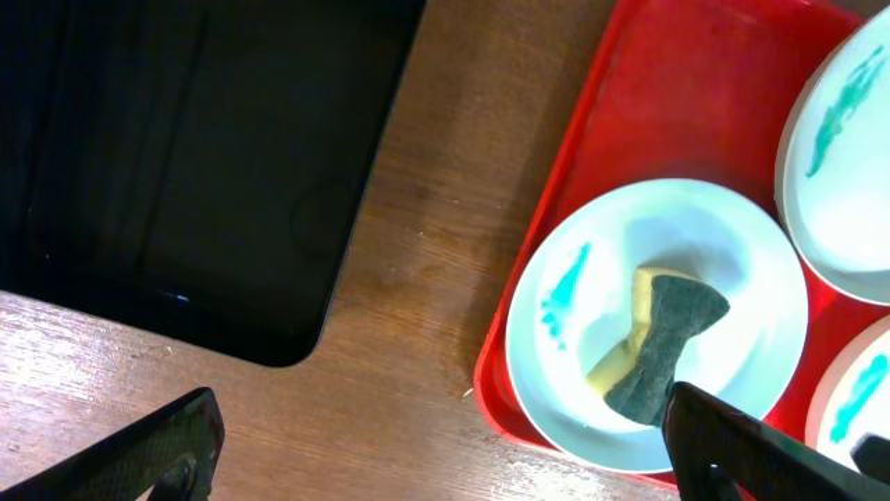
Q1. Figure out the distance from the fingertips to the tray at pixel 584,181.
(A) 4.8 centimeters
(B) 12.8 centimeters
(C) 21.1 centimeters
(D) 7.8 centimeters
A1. (C)

